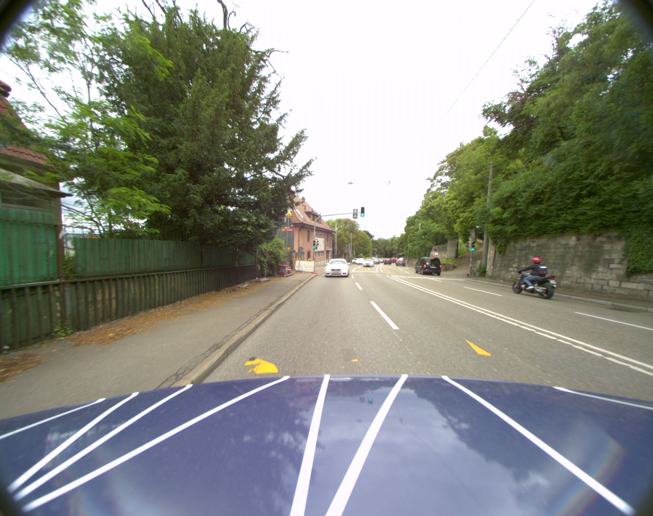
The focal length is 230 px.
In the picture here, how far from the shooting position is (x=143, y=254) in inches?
211

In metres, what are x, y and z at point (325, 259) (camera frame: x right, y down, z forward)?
(-0.46, -0.26, 39.99)

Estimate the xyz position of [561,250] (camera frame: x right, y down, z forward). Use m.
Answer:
(12.35, -0.54, 12.09)

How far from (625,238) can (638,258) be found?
3.32ft

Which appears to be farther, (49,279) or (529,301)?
(529,301)

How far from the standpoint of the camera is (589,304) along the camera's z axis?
28.1ft

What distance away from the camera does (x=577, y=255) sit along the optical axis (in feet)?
36.9

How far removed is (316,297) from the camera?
948cm

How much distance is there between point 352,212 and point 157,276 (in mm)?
18423

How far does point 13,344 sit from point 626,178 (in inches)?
685

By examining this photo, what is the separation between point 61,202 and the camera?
690 centimetres

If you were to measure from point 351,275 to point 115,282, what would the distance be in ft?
52.4

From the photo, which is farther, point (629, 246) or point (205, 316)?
point (629, 246)

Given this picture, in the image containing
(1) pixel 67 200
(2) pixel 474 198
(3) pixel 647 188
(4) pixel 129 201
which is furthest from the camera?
(2) pixel 474 198

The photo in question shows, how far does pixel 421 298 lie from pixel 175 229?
341 inches

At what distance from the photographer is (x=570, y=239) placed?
38.3 ft

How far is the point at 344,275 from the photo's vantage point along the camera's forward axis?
64.9 ft

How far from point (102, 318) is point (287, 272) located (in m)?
12.1

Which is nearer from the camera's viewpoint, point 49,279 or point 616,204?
point 49,279

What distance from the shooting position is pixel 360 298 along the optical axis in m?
8.73

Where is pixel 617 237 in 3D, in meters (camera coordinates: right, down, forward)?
(12.24, -0.96, 9.68)

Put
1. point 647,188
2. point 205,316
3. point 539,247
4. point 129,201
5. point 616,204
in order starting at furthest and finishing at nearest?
point 539,247, point 616,204, point 647,188, point 205,316, point 129,201

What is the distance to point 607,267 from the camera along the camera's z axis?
9.93 metres
